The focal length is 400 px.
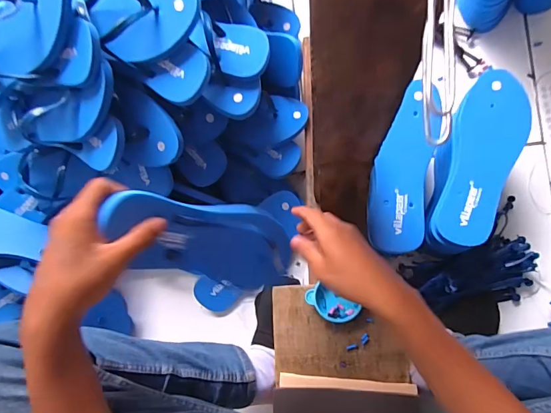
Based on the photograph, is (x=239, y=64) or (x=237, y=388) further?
(x=239, y=64)

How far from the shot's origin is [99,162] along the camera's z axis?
21.49 inches

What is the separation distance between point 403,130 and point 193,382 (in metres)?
0.447

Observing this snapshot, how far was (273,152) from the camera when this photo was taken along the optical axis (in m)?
0.668

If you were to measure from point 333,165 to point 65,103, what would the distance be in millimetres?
344

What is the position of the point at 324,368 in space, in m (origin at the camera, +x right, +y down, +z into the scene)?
(0.073, 0.242, 0.561)

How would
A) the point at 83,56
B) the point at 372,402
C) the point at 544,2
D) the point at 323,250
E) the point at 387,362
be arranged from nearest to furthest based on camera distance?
the point at 323,250 < the point at 83,56 < the point at 387,362 < the point at 372,402 < the point at 544,2

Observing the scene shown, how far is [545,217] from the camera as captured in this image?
0.662m

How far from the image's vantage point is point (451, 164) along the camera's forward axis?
0.585 metres

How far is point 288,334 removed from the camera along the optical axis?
58.0cm

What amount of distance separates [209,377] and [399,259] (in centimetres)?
37.6

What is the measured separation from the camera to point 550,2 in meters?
0.715

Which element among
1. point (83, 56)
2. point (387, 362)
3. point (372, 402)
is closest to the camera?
point (83, 56)

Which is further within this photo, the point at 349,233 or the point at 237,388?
the point at 237,388

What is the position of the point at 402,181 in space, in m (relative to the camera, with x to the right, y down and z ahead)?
(0.175, -0.030, 0.559)

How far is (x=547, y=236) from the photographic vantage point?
0.656m

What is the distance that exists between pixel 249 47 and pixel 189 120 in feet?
0.446

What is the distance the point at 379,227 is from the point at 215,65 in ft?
1.026

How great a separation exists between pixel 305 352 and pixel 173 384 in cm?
20.0

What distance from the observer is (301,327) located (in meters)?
0.581

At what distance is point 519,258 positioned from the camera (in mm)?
607

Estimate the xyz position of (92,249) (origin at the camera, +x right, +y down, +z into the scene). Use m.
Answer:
(-0.152, 0.038, 0.330)
